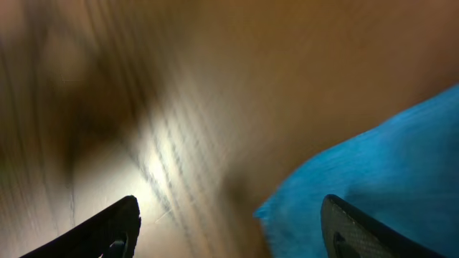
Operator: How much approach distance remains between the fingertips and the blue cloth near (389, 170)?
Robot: around 35 millimetres
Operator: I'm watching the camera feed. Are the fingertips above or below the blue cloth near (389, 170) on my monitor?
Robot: below
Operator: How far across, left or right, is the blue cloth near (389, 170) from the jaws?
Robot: 90 millimetres right
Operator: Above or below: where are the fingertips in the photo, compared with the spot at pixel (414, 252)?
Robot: above
